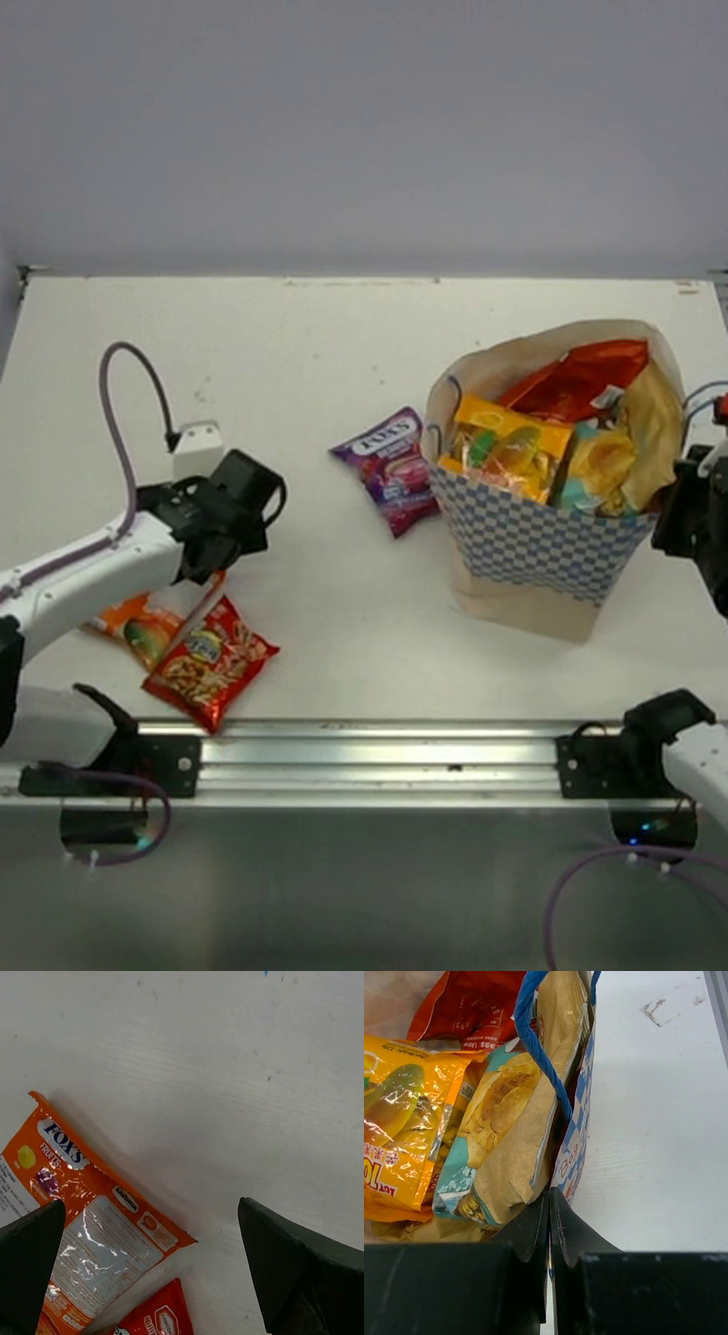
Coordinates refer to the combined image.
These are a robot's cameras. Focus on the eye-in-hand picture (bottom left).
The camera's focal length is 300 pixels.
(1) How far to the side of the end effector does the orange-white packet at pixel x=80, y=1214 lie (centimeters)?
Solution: Roughly 4.8 centimeters left for the orange-white packet at pixel x=80, y=1214.
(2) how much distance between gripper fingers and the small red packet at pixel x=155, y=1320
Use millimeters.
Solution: 91 millimeters away.
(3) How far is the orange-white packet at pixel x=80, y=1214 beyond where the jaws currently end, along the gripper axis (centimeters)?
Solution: 1.8 centimeters forward.
